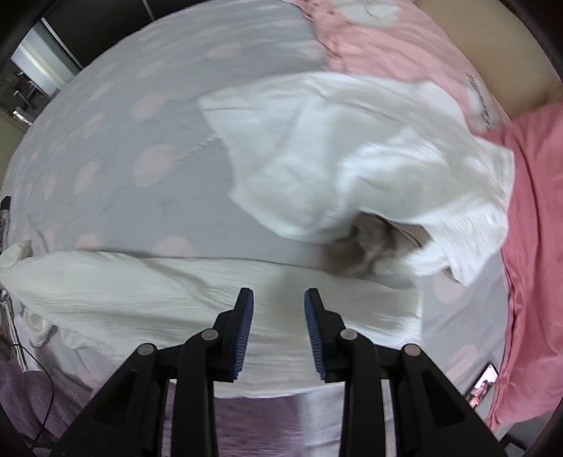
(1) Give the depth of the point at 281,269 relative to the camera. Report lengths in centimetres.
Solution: ~25.3 cm
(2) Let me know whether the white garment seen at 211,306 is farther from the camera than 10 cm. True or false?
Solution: true
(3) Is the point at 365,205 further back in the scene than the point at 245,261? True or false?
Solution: false
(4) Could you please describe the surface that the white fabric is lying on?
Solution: It is lying on what looks like a bed, covered with a grey sheet with pale pinkish spots.
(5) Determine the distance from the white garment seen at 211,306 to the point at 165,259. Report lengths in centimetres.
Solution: ~8.1 cm
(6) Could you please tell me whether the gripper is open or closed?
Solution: The gripper is open, with a gap between its two black fingers.
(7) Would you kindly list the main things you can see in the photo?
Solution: I can see white garments, pink fabric, a purple cloth, a spotted grey sheet, a phone-like object with a lit screen, and a black gripper.
